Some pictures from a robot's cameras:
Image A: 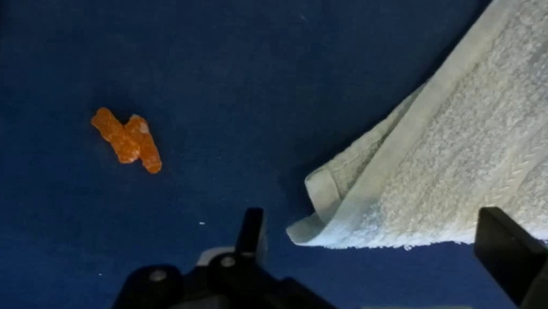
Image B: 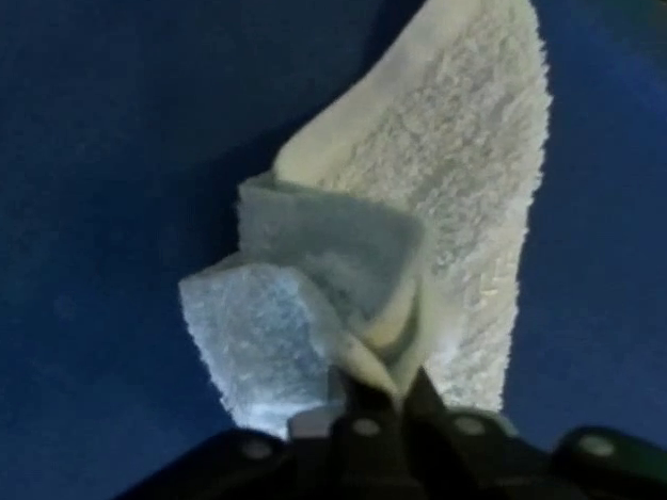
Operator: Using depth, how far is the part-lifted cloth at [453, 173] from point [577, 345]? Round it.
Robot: 8 centimeters
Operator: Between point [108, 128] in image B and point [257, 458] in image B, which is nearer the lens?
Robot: point [257, 458] in image B
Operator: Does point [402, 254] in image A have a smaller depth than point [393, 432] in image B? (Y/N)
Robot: N
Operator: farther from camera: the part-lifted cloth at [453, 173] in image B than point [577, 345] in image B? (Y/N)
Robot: N
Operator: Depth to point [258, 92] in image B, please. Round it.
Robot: 22 centimeters
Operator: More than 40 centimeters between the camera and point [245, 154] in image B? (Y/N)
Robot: N
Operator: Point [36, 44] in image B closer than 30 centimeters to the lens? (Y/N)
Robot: Y
